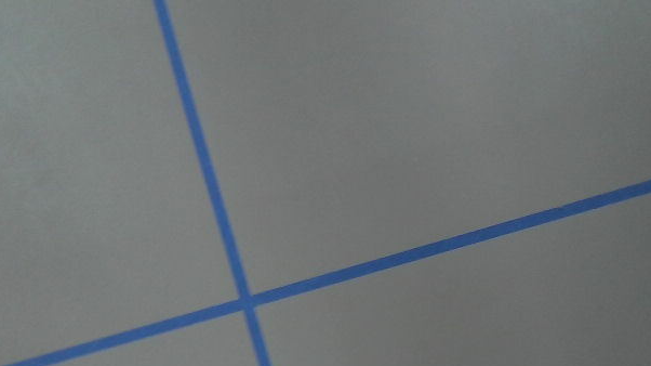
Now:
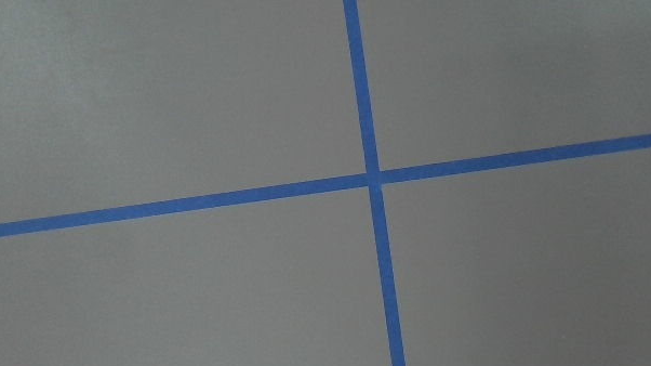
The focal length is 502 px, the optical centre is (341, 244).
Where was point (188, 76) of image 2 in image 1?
[76, 230]
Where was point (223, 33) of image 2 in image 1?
[102, 187]
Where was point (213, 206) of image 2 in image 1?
[111, 344]
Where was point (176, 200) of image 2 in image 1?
[78, 343]
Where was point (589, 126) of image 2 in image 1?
[438, 224]
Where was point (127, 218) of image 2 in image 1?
[35, 365]
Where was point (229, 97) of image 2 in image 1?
[114, 244]
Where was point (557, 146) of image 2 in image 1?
[412, 247]
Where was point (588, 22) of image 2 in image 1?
[423, 133]
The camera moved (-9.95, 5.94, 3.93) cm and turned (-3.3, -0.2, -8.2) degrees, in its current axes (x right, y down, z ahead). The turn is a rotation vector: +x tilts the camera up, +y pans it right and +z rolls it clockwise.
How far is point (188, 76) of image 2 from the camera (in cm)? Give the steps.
Match in image 1: (76, 230)
Lens distortion: small
Without the rotation = (76, 230) rotated by (3.3, 0.2, 8.2) degrees = (84, 163)
Shift in x = 84 − 188 = -104 px
Pixels from centre = 84 − 341 = -257 px
Depth = (focal length × move right − pixels from centre × move ahead) ÷ shift = (502 × (-9.95) − (-257) × 3.93) ÷ (-104) = (-4994.9 − (-1010.01)) ÷ (-104) = -3984.89 ÷ (-104) = 38.3 cm
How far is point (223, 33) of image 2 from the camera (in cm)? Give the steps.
Match in image 1: (102, 187)
Lens distortion: small
Without the rotation = (102, 187) rotated by (3.3, 0.2, 8.2) degrees = (114, 124)
Shift in x = 114 − 223 = -109 px
Pixels from centre = 114 − 341 = -227 px
Depth = (focal length × move right − pixels from centre × move ahead) ÷ shift = (502 × (-9.95) − (-227) × 3.93) ÷ (-109) = (-4994.9 − (-892.11)) ÷ (-109) = -4102.79 ÷ (-109) = 37.6 cm
